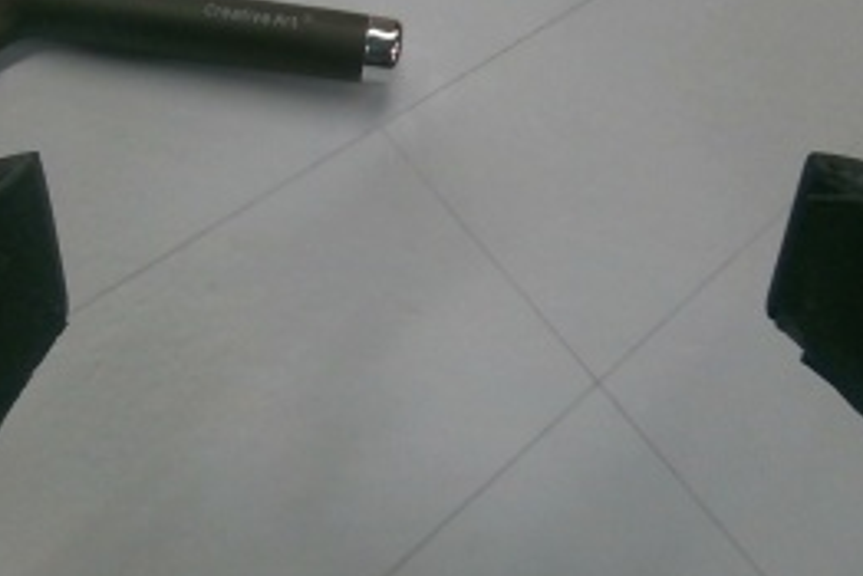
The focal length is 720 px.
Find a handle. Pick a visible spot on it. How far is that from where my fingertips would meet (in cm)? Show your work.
Where the fingertips would meet: at (404, 212), depth ≈ 10.8 cm
Handle: at (87, 11), depth ≈ 19.1 cm
Ahead = object depth - fingertip depth = 19.1 - 10.8 = 8.3 cm
Right of the fingertips ≈ -8.1 cm
Down from the fingertips ≈ -5.8 cm
Distance = √(ahead² + right² + down²) = √(8.3² + (-8.1)² + (-5.8)²) = 13.0 cm
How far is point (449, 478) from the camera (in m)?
0.17
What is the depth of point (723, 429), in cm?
18.8
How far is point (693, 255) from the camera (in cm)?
20.7
